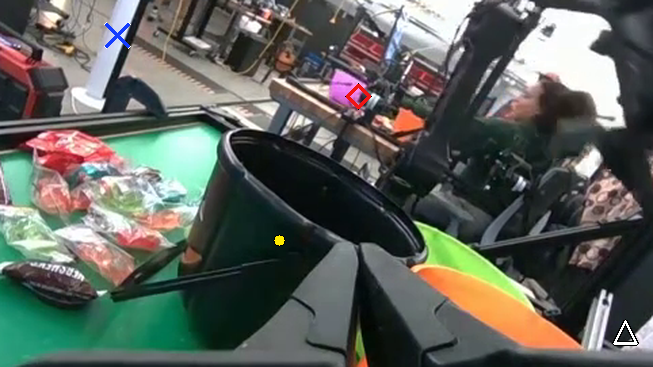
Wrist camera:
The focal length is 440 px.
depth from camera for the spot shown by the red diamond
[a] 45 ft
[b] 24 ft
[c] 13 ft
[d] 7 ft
[d]
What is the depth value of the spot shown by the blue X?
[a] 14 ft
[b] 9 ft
[b]
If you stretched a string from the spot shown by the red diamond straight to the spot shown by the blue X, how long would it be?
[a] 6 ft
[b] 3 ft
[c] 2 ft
[a]
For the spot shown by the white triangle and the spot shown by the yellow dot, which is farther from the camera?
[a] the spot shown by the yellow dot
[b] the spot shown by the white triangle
[b]
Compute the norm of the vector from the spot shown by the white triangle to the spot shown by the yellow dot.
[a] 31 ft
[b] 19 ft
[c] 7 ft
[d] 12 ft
[d]
